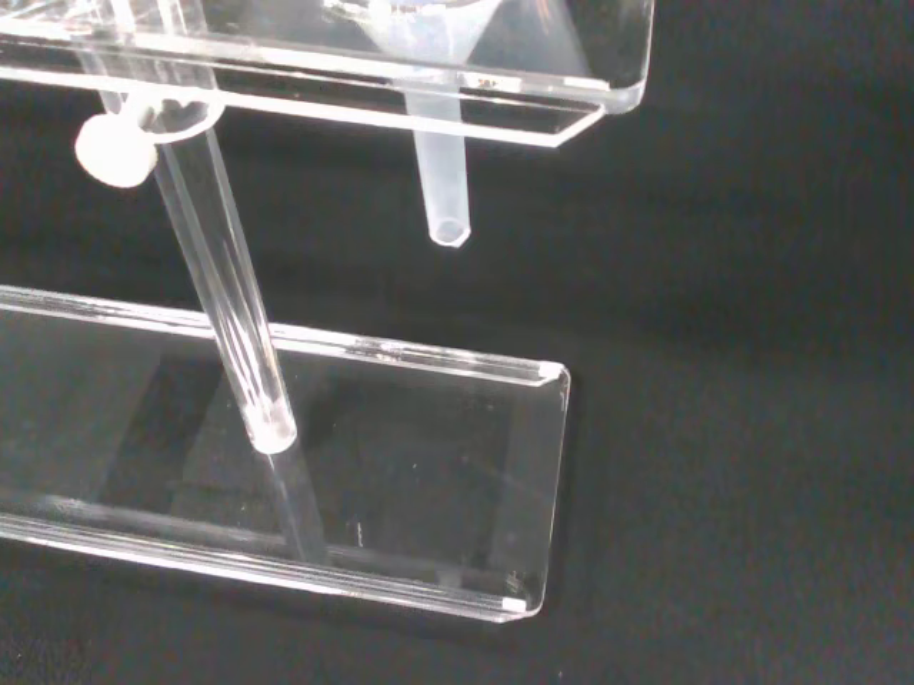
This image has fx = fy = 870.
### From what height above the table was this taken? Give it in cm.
26.4 cm

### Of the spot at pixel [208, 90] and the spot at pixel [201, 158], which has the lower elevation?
The spot at pixel [201, 158]

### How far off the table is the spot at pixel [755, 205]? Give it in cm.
0.0 cm

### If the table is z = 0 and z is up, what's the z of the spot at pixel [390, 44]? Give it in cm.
18.5 cm

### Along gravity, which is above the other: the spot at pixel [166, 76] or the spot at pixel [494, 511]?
The spot at pixel [166, 76]

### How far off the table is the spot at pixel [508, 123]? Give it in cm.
17.8 cm

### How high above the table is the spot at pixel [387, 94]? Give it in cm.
18.0 cm

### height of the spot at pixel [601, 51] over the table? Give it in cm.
18.5 cm

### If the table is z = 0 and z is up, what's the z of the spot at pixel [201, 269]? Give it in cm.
9.6 cm

